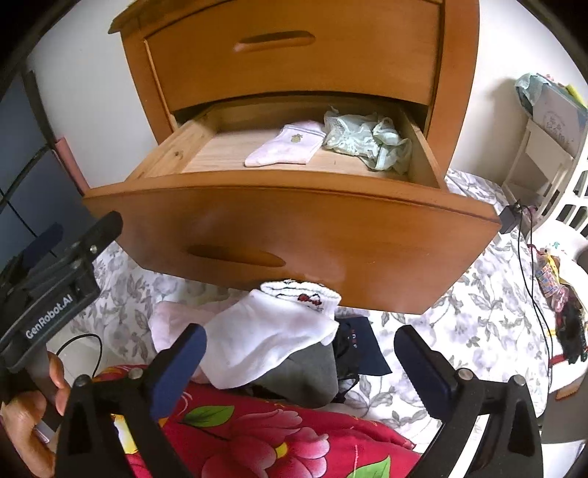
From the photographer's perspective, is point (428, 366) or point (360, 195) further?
point (360, 195)

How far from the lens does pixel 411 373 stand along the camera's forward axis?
3.45 inches

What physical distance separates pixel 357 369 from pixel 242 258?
21.1cm

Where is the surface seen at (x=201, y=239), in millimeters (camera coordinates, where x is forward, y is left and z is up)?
(179, 82, 16)

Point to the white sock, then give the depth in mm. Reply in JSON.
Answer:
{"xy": [272, 331], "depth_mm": 203}

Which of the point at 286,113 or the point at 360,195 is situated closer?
the point at 360,195

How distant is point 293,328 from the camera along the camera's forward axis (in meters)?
0.201

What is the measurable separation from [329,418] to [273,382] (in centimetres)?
6.9

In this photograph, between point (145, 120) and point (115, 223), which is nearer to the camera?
point (115, 223)

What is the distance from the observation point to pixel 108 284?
42.3 cm

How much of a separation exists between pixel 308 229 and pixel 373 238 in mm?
42

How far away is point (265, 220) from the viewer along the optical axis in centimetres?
14.4

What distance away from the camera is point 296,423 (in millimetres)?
131

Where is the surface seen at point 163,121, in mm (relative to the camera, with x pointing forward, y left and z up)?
(274, 222, 226)

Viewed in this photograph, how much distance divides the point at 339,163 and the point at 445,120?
164 millimetres

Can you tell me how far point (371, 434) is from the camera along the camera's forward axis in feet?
0.548

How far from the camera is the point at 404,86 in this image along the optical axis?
0.189 m

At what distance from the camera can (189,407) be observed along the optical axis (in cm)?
13.1
